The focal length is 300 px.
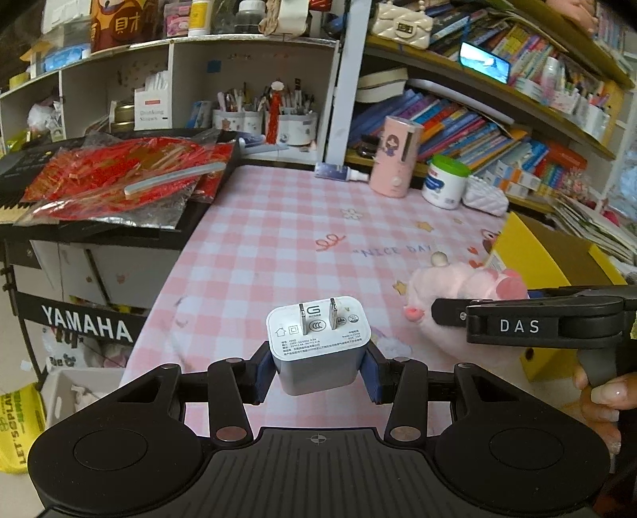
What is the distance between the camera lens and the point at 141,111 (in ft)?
2.005

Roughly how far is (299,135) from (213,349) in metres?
0.669

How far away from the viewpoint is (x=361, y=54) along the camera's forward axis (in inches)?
19.03

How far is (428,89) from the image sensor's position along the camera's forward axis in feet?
1.911

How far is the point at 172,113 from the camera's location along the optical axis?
60.5 centimetres

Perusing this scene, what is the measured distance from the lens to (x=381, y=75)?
1.852ft

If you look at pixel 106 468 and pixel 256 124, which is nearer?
pixel 106 468

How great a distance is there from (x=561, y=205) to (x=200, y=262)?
3.163 feet

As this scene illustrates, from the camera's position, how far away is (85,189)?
14.72 inches

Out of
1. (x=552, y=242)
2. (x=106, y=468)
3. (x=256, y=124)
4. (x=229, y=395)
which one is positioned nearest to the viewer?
(x=106, y=468)

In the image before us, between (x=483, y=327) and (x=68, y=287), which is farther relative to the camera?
(x=68, y=287)

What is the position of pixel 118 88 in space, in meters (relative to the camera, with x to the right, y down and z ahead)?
(-0.696, -0.645, 0.701)

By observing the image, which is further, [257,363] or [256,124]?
[256,124]

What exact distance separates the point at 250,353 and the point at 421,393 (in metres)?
0.227

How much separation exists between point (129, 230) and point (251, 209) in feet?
0.688

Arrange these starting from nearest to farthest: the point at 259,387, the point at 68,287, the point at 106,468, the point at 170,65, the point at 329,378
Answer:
the point at 106,468 < the point at 259,387 < the point at 329,378 < the point at 170,65 < the point at 68,287

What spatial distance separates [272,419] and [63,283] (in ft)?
4.137

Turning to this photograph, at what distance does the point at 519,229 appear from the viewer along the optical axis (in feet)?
1.165

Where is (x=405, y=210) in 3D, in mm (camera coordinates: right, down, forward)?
(172, -129, 572)

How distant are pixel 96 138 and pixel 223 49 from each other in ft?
1.571

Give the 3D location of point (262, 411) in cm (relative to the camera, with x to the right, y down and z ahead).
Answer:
(-5.0, 11.7, 23.5)

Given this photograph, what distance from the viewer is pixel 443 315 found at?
184 millimetres

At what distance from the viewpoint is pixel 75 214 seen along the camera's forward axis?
0.318 metres
